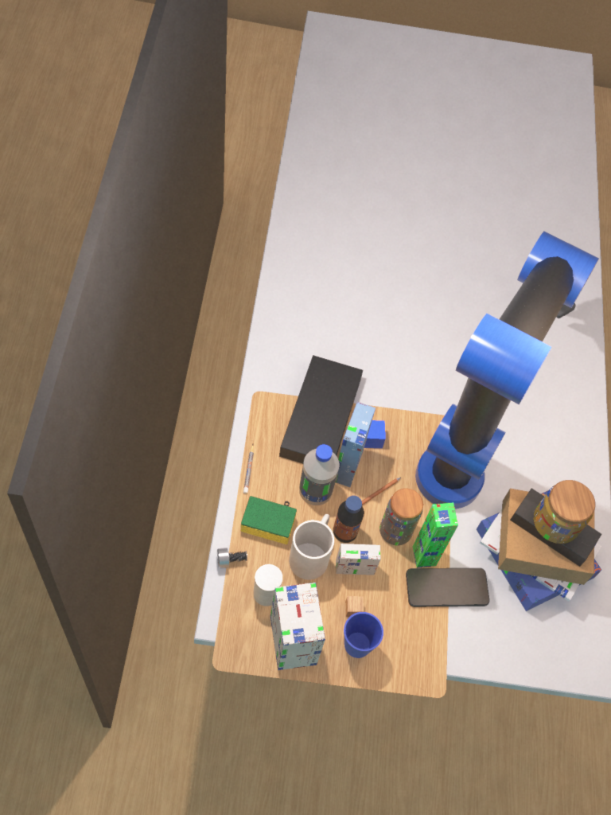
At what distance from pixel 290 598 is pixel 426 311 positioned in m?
0.81

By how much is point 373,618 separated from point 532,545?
325mm

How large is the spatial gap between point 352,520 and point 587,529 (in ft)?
1.40

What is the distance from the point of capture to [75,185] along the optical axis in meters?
3.38

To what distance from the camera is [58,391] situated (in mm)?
1419

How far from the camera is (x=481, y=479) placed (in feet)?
6.45

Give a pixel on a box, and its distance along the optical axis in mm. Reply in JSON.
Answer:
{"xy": [321, 408], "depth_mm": 2008}

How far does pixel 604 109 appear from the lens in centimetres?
379.0

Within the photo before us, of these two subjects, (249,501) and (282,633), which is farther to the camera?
(249,501)

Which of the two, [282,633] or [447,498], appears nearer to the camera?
[282,633]

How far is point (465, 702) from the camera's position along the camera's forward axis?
102.70 inches

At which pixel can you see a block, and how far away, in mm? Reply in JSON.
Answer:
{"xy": [375, 434], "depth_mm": 1989}

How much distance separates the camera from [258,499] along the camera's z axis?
1.90 metres

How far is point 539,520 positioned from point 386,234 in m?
0.84

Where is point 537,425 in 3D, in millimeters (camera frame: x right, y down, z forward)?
(487, 38, 2083)

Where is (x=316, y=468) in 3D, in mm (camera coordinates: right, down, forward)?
(20, 113, 1839)

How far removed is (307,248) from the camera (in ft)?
7.44

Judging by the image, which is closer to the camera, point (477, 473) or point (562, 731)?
point (477, 473)

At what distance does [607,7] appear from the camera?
11.674ft
